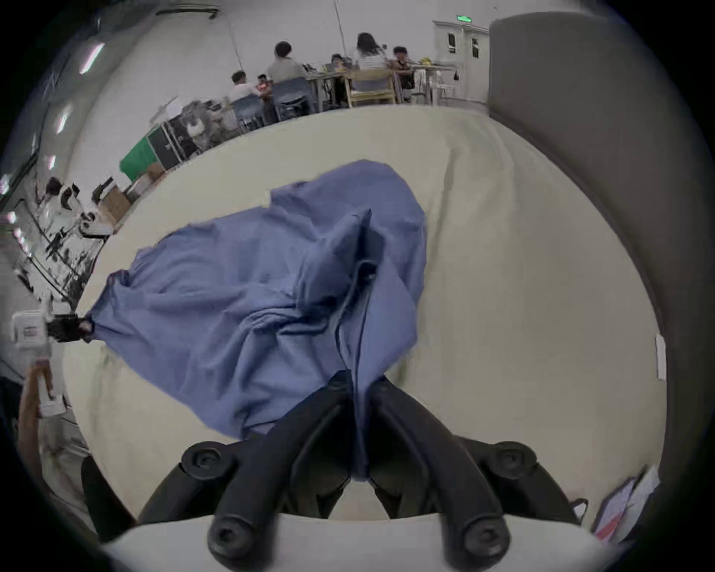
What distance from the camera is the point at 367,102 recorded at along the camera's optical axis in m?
2.044

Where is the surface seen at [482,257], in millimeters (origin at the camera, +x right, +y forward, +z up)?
(144, 215, 33)

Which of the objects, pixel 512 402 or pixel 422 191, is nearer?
pixel 512 402

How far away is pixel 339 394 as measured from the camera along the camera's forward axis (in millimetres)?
81

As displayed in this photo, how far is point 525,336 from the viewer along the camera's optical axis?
6.29 inches

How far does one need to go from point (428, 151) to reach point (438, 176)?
12.4 centimetres

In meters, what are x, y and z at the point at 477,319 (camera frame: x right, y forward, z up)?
(0.114, 0.179, -0.031)

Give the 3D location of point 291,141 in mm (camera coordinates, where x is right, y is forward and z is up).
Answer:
(-212, 561, 467)

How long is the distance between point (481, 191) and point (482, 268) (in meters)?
0.165

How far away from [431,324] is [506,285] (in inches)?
3.88

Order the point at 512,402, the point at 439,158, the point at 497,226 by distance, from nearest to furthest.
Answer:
the point at 512,402 < the point at 497,226 < the point at 439,158

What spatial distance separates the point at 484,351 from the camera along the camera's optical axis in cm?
16.2

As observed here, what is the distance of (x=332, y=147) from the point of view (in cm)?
45.8

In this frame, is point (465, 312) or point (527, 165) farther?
point (527, 165)

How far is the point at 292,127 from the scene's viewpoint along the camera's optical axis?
71.2 cm

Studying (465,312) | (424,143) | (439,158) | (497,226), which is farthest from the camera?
(424,143)

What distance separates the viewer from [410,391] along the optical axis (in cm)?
15.6

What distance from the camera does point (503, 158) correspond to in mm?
348

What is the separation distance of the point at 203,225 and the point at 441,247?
39.7 cm

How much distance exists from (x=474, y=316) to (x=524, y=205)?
235mm

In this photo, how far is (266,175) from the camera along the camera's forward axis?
0.423m

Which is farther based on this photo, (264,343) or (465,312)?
(465,312)

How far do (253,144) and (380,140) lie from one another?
57.6cm
